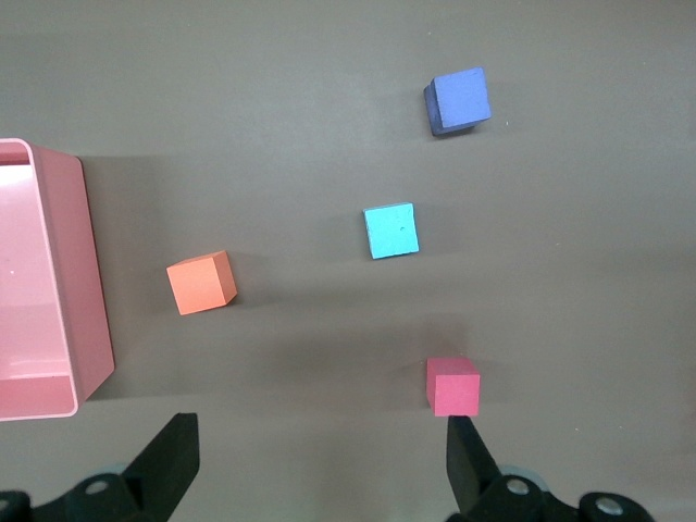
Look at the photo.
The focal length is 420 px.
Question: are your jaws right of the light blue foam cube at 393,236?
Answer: No

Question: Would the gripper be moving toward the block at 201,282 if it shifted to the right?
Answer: No

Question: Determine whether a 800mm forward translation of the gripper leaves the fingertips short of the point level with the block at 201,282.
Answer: No

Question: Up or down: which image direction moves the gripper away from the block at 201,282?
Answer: Down

